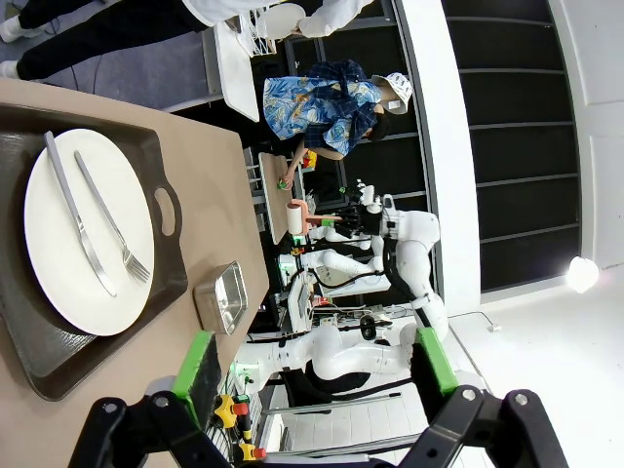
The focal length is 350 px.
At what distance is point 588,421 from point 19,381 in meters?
3.79

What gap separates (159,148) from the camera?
55.5 centimetres

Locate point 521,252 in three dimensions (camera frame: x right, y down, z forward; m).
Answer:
(3.312, 0.198, 4.914)

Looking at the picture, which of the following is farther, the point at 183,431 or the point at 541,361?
the point at 541,361

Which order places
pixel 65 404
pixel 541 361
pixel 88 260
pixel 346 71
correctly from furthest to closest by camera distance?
pixel 541 361, pixel 346 71, pixel 88 260, pixel 65 404

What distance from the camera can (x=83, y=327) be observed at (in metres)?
0.32

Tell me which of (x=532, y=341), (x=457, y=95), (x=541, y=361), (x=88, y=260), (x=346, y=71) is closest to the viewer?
(x=88, y=260)

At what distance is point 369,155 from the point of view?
4763 millimetres

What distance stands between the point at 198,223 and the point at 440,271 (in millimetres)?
4686

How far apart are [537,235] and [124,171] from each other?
5.84 metres

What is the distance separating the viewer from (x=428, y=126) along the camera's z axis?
4.37 metres

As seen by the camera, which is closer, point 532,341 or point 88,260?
point 88,260

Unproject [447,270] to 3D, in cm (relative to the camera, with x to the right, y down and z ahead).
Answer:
(194.6, 44.4, 480.7)

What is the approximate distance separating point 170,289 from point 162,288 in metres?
0.02

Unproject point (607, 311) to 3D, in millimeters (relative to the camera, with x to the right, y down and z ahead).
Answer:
(4190, 1016, 3663)

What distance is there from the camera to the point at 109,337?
388mm

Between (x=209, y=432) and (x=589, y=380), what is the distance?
3820 mm

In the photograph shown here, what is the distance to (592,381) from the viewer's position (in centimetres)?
265.5

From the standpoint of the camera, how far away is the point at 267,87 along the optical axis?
185.5cm

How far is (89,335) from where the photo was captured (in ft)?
1.17

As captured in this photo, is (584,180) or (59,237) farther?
(584,180)

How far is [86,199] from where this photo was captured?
0.37 meters

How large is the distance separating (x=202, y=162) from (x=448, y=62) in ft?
14.69
